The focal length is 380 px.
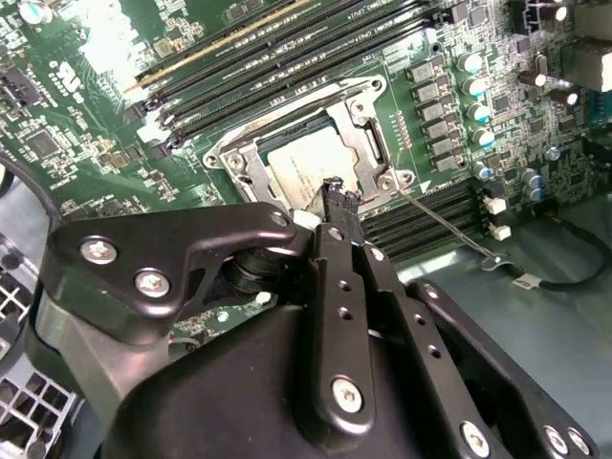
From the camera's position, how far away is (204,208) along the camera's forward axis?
10.0cm

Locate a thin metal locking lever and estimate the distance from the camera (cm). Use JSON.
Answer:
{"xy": [448, 227], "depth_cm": 23.3}

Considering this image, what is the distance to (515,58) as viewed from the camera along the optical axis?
0.187 metres

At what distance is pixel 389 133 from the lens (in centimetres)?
20.2

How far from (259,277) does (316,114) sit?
113mm

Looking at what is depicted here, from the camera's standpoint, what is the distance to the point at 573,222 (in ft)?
0.728

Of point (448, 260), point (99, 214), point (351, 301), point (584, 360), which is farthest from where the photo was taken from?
point (448, 260)

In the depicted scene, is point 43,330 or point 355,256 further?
point 355,256

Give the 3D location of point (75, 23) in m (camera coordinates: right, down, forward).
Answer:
(-0.102, -0.091, 0.167)

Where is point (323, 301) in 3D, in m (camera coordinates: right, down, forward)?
(0.004, 0.017, 0.085)

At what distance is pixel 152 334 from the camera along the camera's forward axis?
0.069 meters

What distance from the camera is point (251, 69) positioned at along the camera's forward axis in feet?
0.589

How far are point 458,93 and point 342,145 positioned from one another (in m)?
0.065

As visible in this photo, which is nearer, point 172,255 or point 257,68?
point 172,255

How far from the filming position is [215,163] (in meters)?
0.205

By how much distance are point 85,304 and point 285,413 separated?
0.040 metres

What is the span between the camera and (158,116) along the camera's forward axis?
0.180 meters

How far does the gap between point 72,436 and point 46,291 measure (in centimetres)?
25.4
